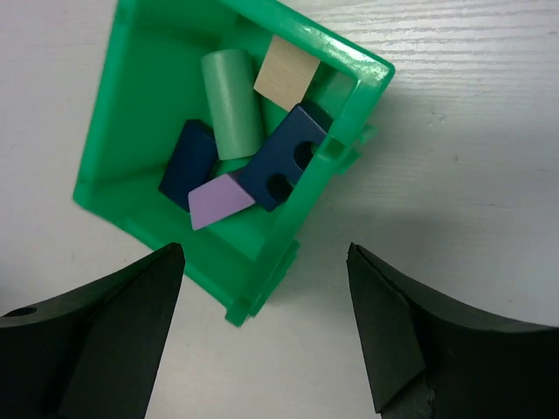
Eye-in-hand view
Should a person facing the camera turn right to look at the bin seen at <131, 204>?

Yes.

A caption banner slides in from one edge of the photo. From which edge, top or bottom, must it come to cover the cream block seen at <287, 72> before the lilac wedge?

Top.

